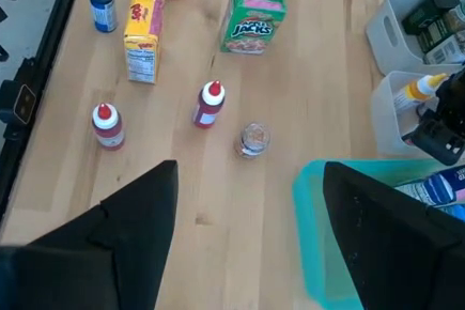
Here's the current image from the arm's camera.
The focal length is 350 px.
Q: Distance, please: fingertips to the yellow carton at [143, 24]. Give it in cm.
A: My estimate: 35.4 centimetres.
